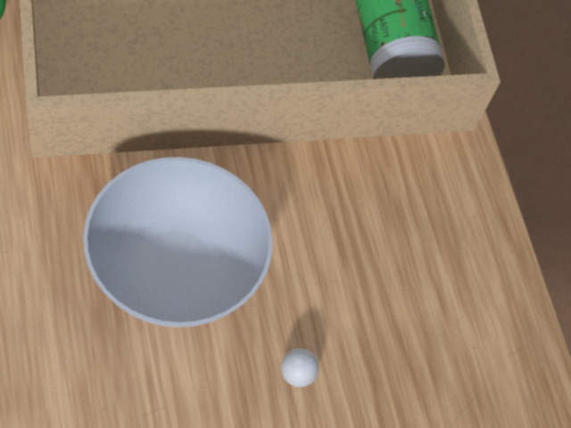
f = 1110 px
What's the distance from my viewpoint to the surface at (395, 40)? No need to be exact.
~0.94 meters
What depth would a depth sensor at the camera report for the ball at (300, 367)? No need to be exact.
~0.82 meters
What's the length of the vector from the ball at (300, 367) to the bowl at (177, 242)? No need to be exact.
~0.15 meters
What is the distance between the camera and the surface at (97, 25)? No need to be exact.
~0.97 meters
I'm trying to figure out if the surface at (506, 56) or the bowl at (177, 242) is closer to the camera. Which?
The bowl at (177, 242)
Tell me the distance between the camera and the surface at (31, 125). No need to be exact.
~0.86 meters
